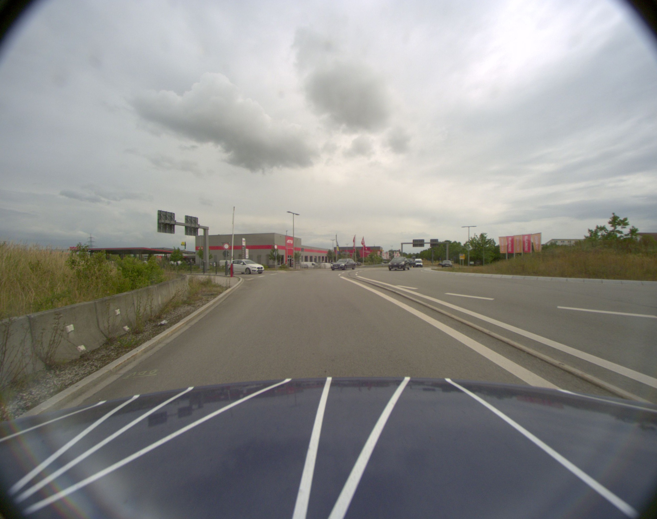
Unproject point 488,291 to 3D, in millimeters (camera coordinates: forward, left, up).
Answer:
(9558, -6574, -1235)

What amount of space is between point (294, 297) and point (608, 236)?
5714cm

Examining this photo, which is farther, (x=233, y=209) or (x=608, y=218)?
(x=608, y=218)

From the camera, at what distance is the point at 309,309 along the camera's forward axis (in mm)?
7103

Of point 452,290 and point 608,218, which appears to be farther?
point 608,218

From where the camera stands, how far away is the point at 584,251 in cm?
1646

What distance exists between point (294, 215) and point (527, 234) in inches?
2040

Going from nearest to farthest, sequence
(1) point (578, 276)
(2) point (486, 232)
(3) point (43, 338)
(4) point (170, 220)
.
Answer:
1. (3) point (43, 338)
2. (1) point (578, 276)
3. (4) point (170, 220)
4. (2) point (486, 232)

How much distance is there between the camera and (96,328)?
4039mm

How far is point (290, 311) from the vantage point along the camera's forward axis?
687 centimetres

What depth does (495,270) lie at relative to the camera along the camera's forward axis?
18997 mm

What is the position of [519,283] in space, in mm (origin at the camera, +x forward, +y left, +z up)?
(11525, -9460, -1097)

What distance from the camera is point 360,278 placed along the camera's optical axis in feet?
55.5

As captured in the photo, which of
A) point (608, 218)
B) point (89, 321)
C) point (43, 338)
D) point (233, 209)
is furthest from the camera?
point (608, 218)

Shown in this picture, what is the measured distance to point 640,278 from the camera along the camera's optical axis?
12.3m

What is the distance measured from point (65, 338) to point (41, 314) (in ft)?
3.06

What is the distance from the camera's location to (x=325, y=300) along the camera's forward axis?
8.63 metres

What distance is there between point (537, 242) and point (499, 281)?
5025 centimetres

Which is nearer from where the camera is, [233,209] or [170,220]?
[233,209]

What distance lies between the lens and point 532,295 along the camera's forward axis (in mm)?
8617

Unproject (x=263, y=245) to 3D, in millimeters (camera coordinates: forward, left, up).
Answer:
(59533, 16974, 4191)

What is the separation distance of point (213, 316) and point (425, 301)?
267 inches

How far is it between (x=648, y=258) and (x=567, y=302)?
12.1 meters
